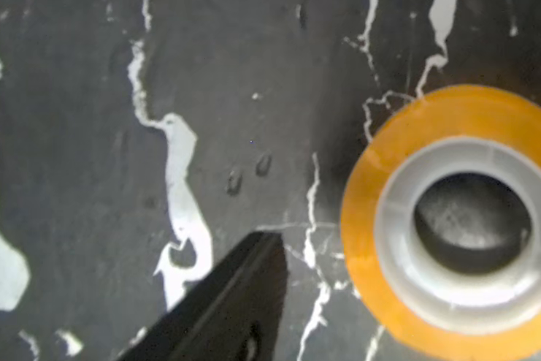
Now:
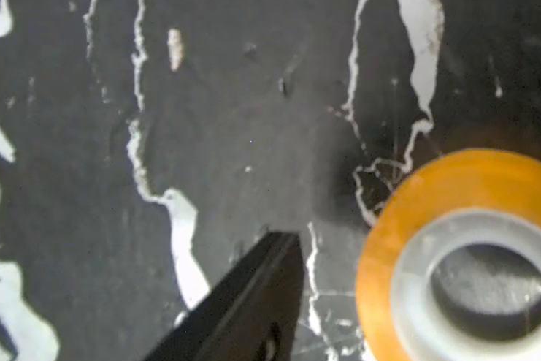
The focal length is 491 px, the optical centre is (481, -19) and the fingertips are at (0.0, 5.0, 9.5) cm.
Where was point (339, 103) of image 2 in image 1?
[356, 33]
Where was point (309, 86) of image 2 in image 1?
[326, 15]
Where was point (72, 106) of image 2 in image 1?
[72, 22]
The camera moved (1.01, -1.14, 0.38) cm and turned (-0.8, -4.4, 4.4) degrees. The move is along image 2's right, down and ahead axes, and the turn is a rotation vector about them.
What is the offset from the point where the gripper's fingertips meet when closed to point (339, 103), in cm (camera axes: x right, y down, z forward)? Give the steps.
Same point in image 1: (356, 33)
Lens distortion: small
Corrected for the turn = (356, 33) rotated by (0.8, 4.4, -4.4) degrees = (400, 33)
Parallax in y = 33 - 103 = -70 px
Pixels from centre = 33 - (-19) = 52 px
Depth = (focal length * move down - pixels from centre * move ahead) / parallax = (491 * (-1.14) - 52 * 0.38) / (-70) = (-559.74 - 19.76) / (-70) = -579.5 / (-70) = 8.3 cm
Right of the camera ≈ -2.4 cm
Down from the camera ≈ 1.9 cm
From the fingertips = (right, down, depth) - fingertips = (-2.4, 1.9, 8.3) - (0.0, 5.0, 9.5) = (-2.4, -3.1, -1.2) cm
If I closed now, would that point be between the fingertips? no
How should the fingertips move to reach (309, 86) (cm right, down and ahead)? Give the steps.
Same point in image 1: (326, 15)
Lens distortion: small
Corrected for the turn = (326, 15) rotated by (0.8, 4.4, -4.4) degrees = (369, 18)
Parallax in y = 18 - 86 = -68 px
Pixels from centre = 18 - (-19) = 37 px
Depth = (focal length * move down - pixels from centre * move ahead) / parallax = (491 * (-1.14) - 37 * 0.38) / (-68) = (-559.74 - 14.06) / (-68) = -573.8 / (-68) = 8.4 cm
Right of the camera = (x - centre x) * depth / focal length = (309 - 481) * 8.4 / 491 = -2.9 cm
Down from the camera = (y - centre y) * depth / focal length = (86 - (-19)) * 8.4 / 491 = 1.8 cm
From the fingertips = (right, down, depth) - fingertips = (-2.9, 1.8, 8.4) - (0.0, 5.0, 9.5) = (-2.9, -3.2, -1.1) cm
If I closed now, would that point be between the fingertips? no
